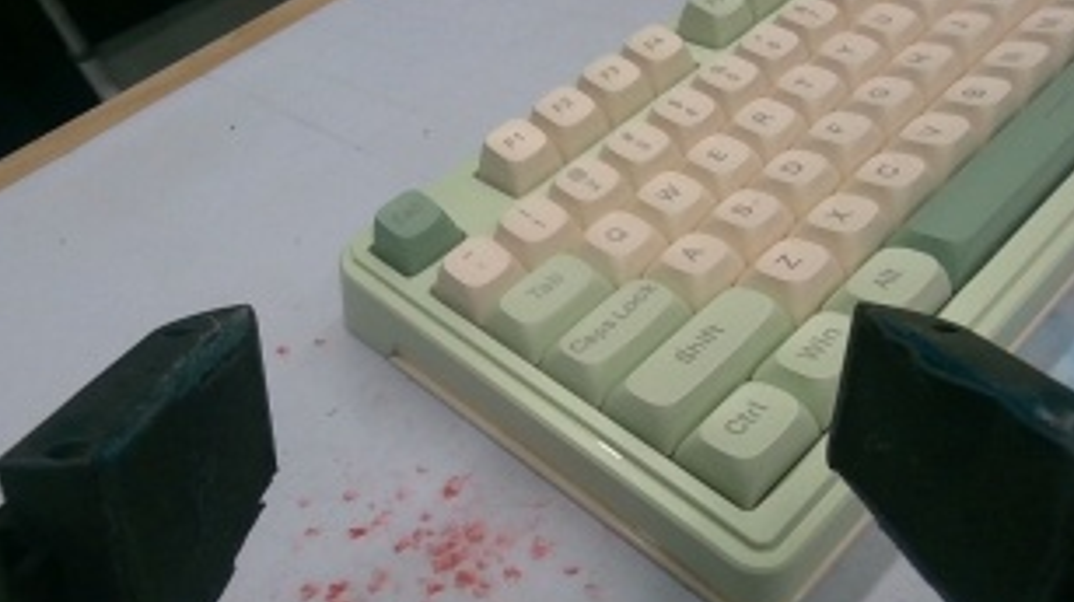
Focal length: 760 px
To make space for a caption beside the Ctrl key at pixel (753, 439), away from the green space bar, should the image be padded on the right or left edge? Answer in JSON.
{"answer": "left"}
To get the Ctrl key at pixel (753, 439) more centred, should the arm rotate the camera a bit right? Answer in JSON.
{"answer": "yes"}
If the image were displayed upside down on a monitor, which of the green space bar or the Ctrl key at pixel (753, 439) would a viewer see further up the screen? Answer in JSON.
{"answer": "the Ctrl key"}
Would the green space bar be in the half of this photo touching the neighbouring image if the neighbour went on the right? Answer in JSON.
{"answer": "yes"}
